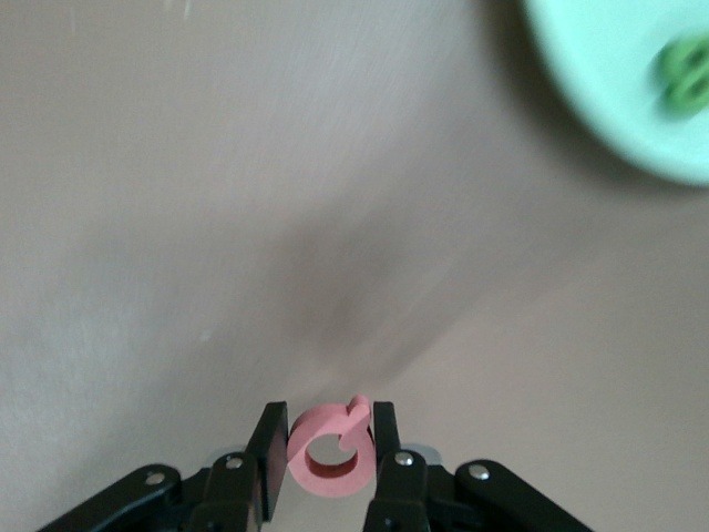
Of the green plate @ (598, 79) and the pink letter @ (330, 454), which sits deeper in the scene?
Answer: the pink letter
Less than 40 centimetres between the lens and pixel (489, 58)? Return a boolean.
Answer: true
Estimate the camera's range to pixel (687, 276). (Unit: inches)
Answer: roughly 8.5 inches
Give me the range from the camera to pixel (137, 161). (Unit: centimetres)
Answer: roughly 17.2 centimetres
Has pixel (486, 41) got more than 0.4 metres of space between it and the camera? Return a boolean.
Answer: false
